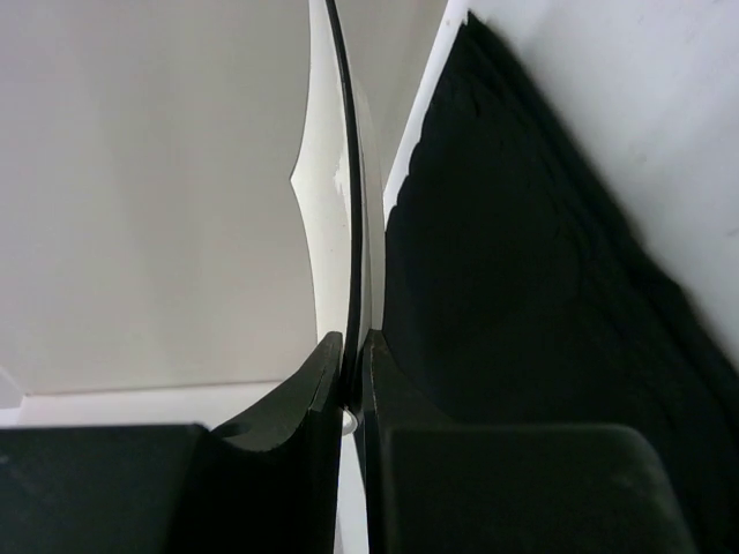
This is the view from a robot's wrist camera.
(1) Tell me how far into the scene the point at (21, 397) sits, measured from the camera.
Solution: 80.5 centimeters.
(2) How far from the camera would you say the point at (75, 187) is?
Solution: 47.1 centimeters.
(3) How far from the camera would you say the point at (254, 124) is?
Solution: 45.1 centimeters.
(4) What's the z-distance of the point at (169, 219) from the camera?
Solution: 53.3 centimeters.
(5) Give the depth of the point at (171, 403) relative to the camera.
Solution: 87.8 centimeters.
(6) Can you tell how far the point at (555, 91) is from the camera?
Solution: 24.5 centimeters.
